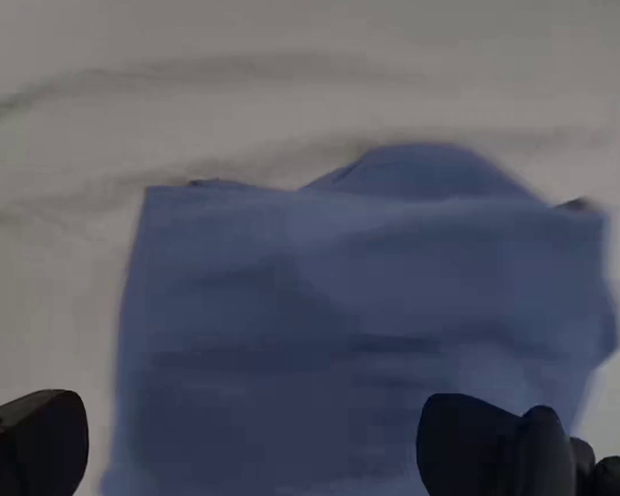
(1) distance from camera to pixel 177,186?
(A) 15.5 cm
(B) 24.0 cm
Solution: A
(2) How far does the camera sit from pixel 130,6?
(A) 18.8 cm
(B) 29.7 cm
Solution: A
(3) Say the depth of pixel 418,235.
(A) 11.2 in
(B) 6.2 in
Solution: B
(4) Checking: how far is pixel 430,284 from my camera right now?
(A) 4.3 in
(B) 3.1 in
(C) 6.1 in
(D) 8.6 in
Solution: C
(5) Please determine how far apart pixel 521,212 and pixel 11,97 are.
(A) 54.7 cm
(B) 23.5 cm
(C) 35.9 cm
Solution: C
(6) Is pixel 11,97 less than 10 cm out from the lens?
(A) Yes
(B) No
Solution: B
